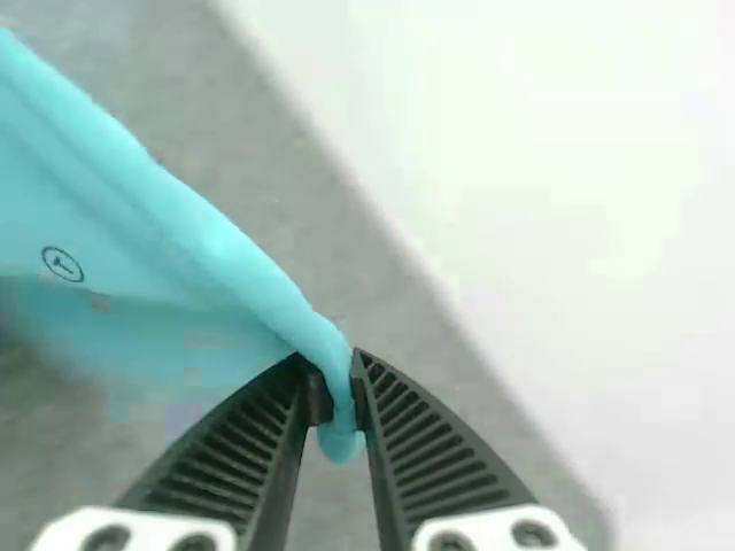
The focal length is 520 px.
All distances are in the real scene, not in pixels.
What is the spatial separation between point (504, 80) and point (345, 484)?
1.162 feet

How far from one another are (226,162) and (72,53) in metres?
0.134

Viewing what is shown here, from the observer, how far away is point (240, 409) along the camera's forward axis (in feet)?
0.343

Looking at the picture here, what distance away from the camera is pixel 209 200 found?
42.8 centimetres

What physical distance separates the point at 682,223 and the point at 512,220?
0.137 m

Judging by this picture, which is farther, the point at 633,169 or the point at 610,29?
the point at 633,169

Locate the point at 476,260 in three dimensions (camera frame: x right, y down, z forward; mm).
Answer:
(99, -16, 529)

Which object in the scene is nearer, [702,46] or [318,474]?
[702,46]

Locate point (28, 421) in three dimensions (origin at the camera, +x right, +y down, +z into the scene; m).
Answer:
(-0.209, 0.087, 0.308)

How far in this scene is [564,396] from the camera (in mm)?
576

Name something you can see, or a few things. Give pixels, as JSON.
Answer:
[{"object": "teal shirt", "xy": [138, 264]}]

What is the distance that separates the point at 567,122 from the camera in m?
0.413

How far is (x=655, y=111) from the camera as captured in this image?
38.1cm

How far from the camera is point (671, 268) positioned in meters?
0.441

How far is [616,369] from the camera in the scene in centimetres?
52.5

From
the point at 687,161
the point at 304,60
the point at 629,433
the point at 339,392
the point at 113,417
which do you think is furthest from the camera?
the point at 629,433

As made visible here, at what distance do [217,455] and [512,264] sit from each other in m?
0.453

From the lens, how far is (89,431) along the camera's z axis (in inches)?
12.85
